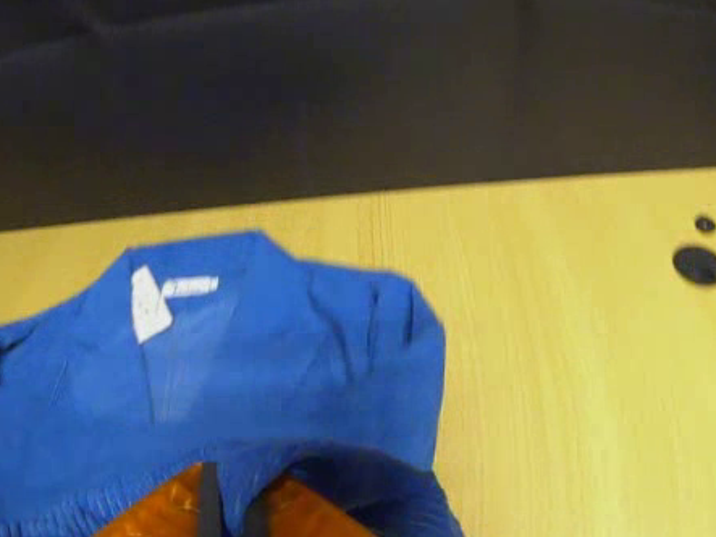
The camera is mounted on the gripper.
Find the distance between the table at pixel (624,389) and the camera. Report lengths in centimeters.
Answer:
34.0 cm
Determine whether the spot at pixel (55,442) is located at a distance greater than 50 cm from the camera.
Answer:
no
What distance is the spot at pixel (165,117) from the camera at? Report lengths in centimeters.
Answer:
43.0 cm
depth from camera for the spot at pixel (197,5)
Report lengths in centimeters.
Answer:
33.5 cm
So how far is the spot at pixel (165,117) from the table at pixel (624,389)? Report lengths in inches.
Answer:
18.2 in
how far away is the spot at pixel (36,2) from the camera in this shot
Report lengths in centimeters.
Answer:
30.6 cm
